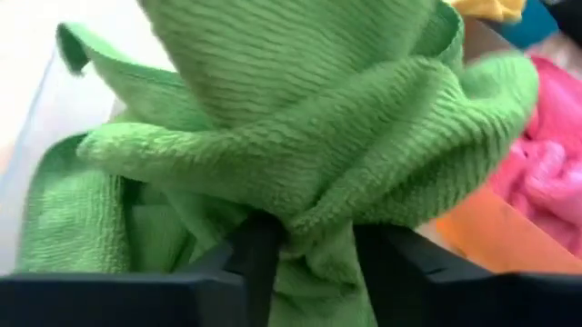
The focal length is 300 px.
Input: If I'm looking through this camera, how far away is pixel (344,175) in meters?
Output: about 0.082 m
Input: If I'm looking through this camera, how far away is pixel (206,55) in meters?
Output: about 0.071 m
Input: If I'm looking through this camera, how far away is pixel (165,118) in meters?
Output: about 0.094 m
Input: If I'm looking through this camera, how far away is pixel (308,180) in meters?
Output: about 0.083 m
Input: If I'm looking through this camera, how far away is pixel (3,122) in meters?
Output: about 0.173 m
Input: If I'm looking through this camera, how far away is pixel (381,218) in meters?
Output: about 0.085 m
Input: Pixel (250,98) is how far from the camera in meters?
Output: about 0.077 m
